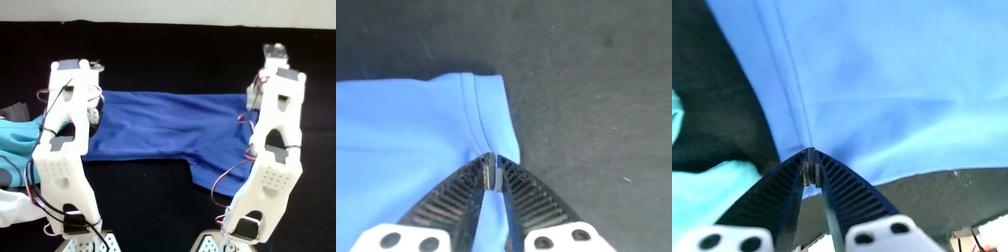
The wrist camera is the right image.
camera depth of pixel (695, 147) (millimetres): 162
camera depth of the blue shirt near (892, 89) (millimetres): 148
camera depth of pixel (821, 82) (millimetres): 138
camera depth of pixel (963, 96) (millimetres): 155
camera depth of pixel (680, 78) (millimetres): 132
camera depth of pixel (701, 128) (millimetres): 154
